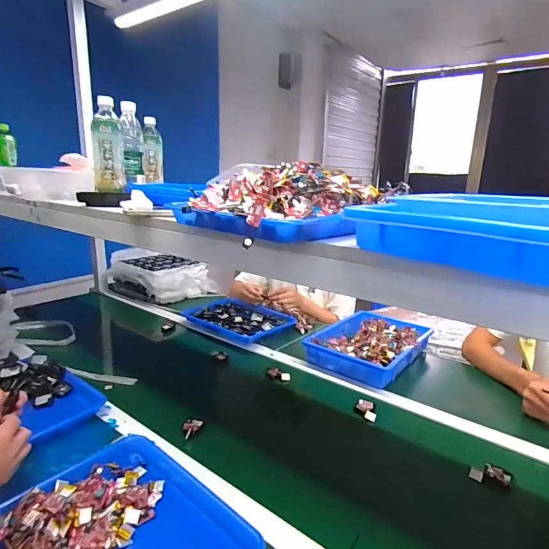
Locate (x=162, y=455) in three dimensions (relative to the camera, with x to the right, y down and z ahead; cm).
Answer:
(-19.8, 31.9, 67.8)

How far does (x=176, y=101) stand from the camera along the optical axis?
1.70 m

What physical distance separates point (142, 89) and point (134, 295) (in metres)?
0.79

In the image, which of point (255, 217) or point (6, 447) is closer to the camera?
point (255, 217)

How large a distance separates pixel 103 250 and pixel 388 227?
1347mm

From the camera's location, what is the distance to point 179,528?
52.9 centimetres

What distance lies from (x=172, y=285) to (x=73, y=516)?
3.018ft

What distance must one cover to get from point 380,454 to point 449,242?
58.7cm

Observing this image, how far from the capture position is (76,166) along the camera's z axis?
1174 millimetres

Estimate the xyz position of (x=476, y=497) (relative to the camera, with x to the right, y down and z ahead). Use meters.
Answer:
(0.359, 0.397, 0.684)

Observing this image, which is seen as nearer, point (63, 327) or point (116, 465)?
point (116, 465)

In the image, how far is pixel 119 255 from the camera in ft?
4.93

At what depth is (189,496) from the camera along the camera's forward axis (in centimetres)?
58.3

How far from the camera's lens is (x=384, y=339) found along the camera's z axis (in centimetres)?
101.9

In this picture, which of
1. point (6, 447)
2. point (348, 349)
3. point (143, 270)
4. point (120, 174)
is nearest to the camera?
point (6, 447)

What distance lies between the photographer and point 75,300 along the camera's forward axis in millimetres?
1424

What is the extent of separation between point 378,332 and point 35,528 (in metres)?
0.84

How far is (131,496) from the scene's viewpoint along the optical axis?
567 mm

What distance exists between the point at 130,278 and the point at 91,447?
787 mm

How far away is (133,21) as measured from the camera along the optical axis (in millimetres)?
1357

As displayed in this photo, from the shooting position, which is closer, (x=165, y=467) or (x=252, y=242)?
(x=252, y=242)

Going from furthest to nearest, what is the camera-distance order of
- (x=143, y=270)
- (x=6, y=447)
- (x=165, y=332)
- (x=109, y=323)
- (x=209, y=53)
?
(x=209, y=53) → (x=109, y=323) → (x=143, y=270) → (x=165, y=332) → (x=6, y=447)

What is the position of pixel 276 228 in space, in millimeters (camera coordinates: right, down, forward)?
(2, -49, 404)
